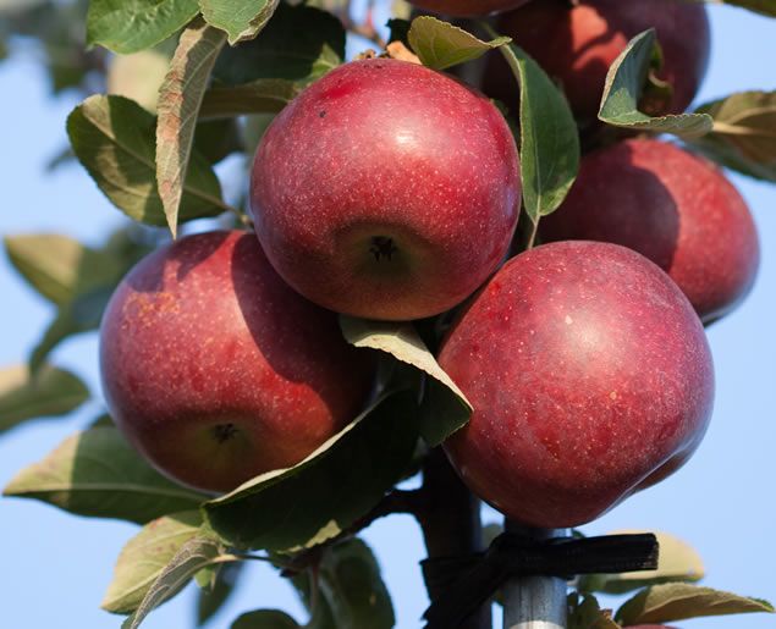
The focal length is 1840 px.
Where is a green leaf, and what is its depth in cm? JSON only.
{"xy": [181, 112], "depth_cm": 51.6}
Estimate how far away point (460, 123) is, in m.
0.49
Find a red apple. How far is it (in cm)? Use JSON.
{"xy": [576, 381], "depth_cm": 48.0}
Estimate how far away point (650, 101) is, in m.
0.57
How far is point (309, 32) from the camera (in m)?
0.56
